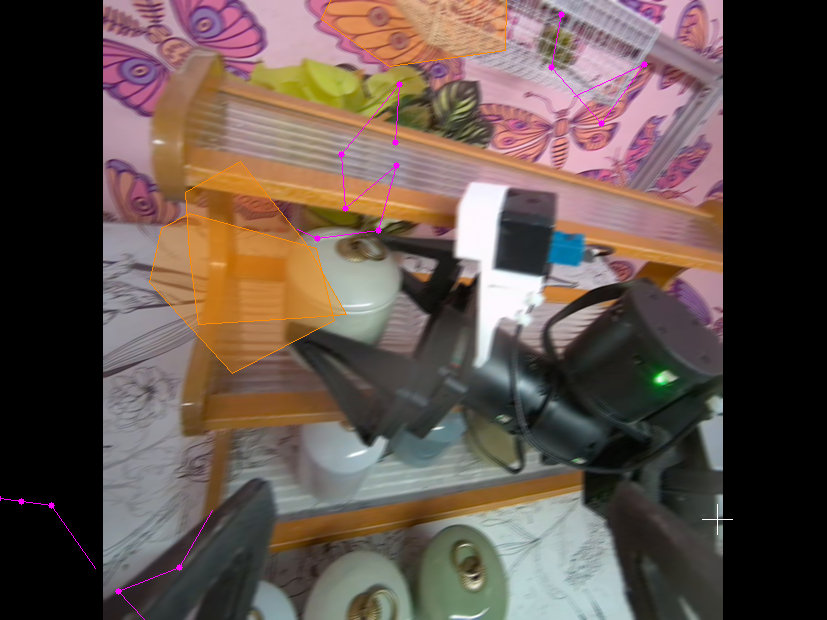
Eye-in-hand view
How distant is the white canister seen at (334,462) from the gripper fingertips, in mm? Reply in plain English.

The white canister seen at (334,462) sits 215 mm from the gripper's fingertips.

